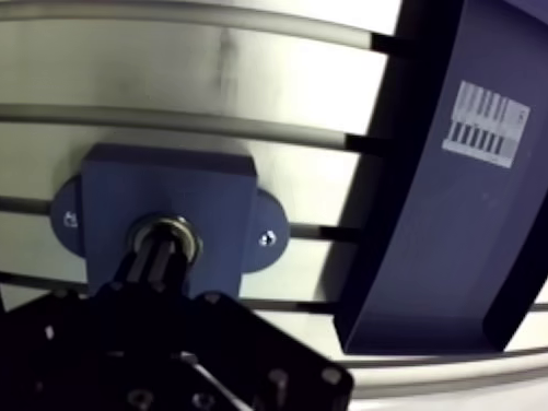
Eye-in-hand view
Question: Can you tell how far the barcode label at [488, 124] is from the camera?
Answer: 195 mm

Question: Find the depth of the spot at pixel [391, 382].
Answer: 285 mm

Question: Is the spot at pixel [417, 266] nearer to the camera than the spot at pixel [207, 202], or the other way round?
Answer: The spot at pixel [207, 202]

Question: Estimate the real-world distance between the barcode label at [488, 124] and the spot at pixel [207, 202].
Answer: 147 mm

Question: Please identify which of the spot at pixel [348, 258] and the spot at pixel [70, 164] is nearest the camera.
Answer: The spot at pixel [70, 164]

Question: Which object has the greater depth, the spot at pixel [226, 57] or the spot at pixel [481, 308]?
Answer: The spot at pixel [481, 308]

